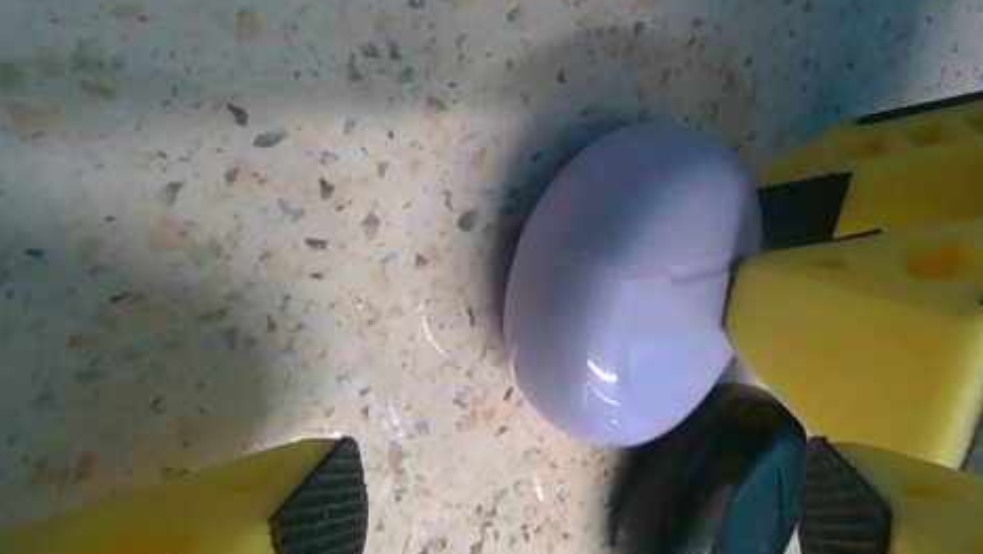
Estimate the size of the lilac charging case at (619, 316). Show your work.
Real span ~ 4.7 cm
Opposite edges: (588, 441), (668, 125)
Span in pixels = sqrt((668 - 588)**2 + (441 - 125)**2) = 326 px
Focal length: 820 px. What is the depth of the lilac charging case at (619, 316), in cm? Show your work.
Distance from the camera = focal length * real span / span in pixels = 820 * 4.7 / 326 = 11.8 cm
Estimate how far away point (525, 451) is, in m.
0.134
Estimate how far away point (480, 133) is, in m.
0.110
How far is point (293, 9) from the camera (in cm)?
8.6
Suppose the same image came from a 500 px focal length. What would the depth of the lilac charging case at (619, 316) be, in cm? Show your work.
Distance from the camera = focal length * real span / span in pixels = 500 * 4.7 / 326 = 7.2 cm
